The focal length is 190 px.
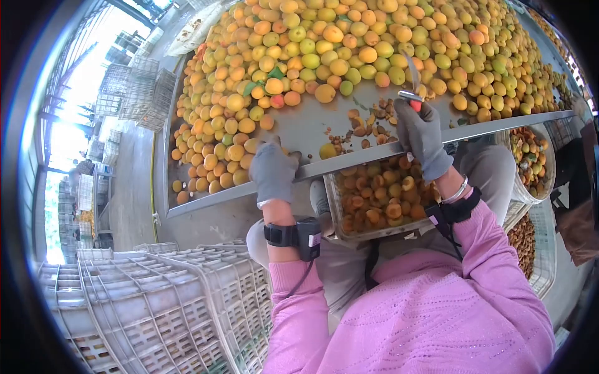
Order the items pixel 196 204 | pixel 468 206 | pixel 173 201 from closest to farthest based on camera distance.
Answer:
pixel 468 206, pixel 196 204, pixel 173 201

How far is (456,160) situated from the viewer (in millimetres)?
479

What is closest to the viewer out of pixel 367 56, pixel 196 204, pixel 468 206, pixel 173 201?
pixel 468 206

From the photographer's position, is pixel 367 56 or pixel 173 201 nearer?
pixel 367 56

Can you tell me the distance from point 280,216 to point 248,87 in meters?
0.349

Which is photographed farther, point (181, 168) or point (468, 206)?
point (181, 168)

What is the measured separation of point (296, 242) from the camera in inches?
11.71

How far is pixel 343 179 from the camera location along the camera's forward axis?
23.75 inches

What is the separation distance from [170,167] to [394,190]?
29.05 inches

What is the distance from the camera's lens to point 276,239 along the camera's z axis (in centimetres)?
30.0

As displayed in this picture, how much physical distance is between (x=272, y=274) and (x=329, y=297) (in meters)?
0.156

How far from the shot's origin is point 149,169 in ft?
4.133

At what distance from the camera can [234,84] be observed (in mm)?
445

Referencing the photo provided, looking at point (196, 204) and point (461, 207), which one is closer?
point (461, 207)

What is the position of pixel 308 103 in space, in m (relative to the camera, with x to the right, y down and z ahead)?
(-0.017, -0.222, 0.465)

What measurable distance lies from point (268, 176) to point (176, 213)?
0.403m

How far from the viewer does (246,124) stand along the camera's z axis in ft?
1.505

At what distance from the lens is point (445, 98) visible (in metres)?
0.350

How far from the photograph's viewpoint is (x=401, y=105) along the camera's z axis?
0.254 m

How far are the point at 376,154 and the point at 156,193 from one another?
1721 mm

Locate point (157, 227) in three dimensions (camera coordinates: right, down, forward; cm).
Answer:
(-129.5, 32.0, 115.8)

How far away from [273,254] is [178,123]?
627 mm

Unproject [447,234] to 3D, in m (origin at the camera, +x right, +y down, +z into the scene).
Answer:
(0.255, 0.089, 0.296)
